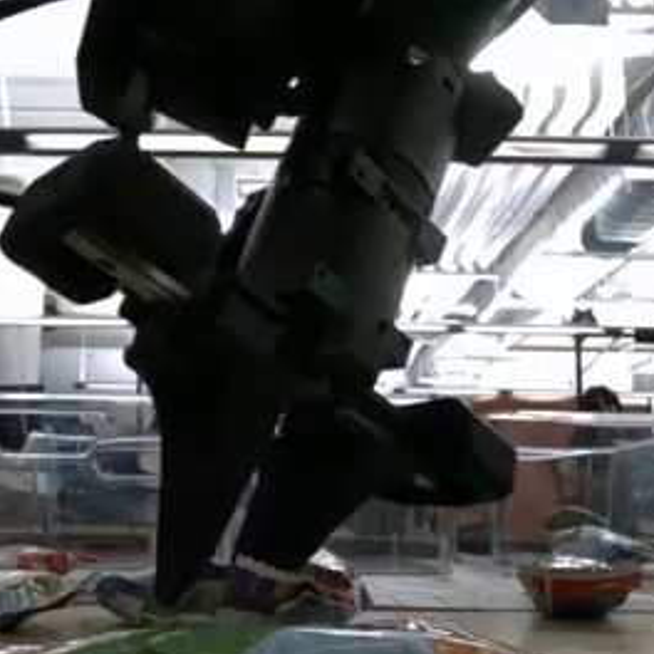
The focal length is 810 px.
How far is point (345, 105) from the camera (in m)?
0.266
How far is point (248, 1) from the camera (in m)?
0.263
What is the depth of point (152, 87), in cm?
26.8
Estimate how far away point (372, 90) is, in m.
0.267
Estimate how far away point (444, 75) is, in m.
0.278
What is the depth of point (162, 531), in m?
0.238
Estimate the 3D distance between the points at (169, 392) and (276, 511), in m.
0.050
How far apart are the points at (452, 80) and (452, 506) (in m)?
0.151
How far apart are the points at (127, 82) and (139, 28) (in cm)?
1.8
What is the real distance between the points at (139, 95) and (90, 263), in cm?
8.4
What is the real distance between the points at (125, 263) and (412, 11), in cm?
14.4
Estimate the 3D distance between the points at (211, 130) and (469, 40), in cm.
10.0
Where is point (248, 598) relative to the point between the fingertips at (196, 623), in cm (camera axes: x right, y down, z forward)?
1.5, -0.7, 0.1
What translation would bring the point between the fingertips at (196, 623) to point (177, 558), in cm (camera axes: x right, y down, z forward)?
-0.5, -2.0, -0.7
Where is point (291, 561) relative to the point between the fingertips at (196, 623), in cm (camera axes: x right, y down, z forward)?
2.8, -1.7, 0.4
